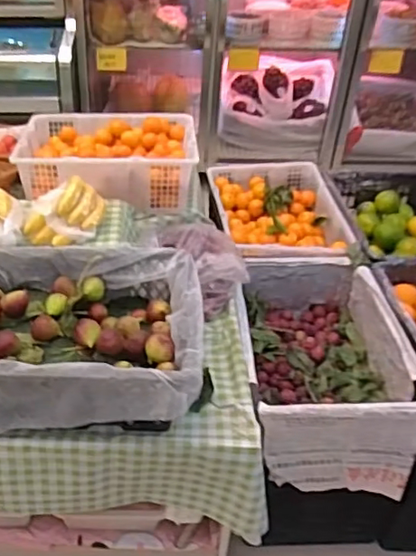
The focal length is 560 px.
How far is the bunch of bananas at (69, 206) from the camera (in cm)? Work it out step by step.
Edge pixels: (27, 210), (105, 210)
True size ≈ 17.9 cm
Size in pixels = 105 - 27 = 78 px
Depth = focal length · true size / size in pixels = 560 · 17.9 / 78 = 128.5 cm
